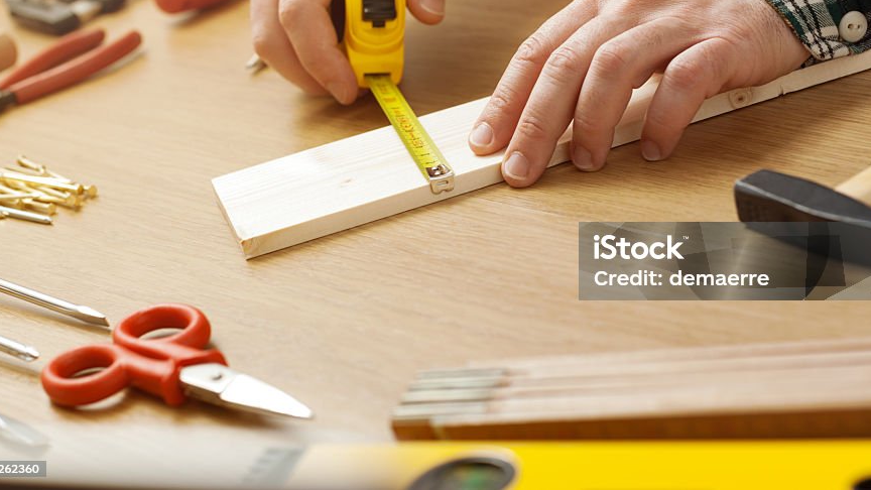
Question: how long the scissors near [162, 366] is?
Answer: 130 mm

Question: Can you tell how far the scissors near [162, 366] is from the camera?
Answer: 752 mm

